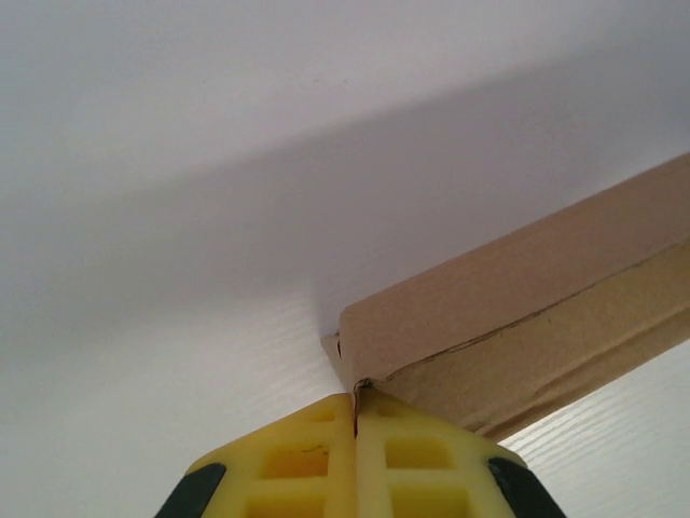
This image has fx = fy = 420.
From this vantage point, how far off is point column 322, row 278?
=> 21.6 cm.
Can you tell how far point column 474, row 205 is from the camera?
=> 23.0 cm.
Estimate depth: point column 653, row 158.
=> 24.5 cm.
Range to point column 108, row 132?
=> 21.2 cm.
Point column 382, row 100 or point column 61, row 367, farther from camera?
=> Point column 382, row 100.
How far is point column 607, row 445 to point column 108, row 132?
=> 30.8 cm.
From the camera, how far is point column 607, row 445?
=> 22.4 cm.
